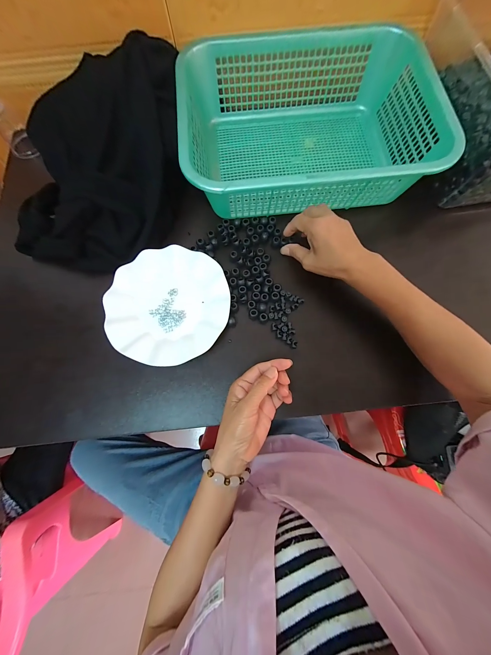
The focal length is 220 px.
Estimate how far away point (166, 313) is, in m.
0.329
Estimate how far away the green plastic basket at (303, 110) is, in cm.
37.2
